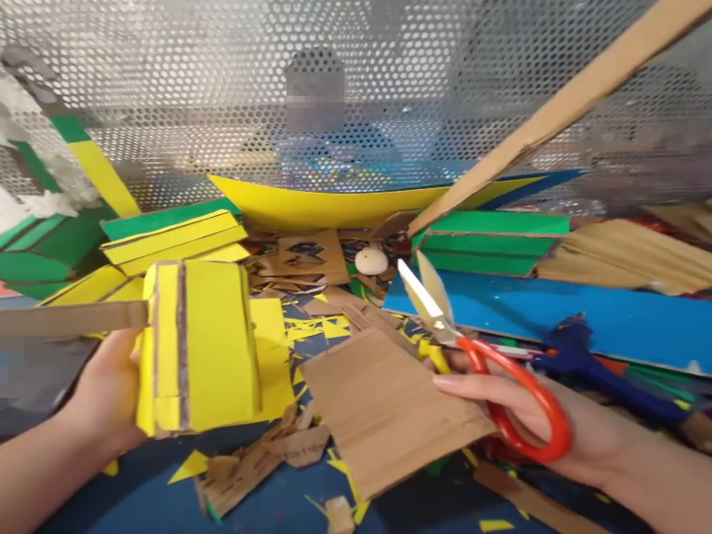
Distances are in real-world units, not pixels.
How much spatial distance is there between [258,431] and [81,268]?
34.5 centimetres

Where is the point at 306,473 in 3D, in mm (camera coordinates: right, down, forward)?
(-40, 222, 222)

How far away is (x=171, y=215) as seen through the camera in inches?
16.10

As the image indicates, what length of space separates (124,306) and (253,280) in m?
0.231

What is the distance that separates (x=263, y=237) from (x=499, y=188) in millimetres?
377

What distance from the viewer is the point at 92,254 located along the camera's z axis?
34.1 cm

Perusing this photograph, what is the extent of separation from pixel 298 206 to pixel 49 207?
343 mm

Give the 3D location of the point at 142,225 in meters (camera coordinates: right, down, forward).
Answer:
(-0.311, -0.082, 0.389)

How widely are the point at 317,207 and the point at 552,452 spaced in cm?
38.3

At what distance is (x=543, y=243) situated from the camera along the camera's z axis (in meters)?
0.404

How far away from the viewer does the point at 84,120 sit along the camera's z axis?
0.370 metres

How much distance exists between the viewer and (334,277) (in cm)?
44.4

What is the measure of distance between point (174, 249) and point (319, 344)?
0.250 m

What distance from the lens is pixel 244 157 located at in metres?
0.793

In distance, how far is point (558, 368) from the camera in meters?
0.318

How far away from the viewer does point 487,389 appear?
0.213 metres

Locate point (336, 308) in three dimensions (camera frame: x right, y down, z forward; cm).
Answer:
(-2.9, 7.5, 39.7)

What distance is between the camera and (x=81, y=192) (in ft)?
1.255
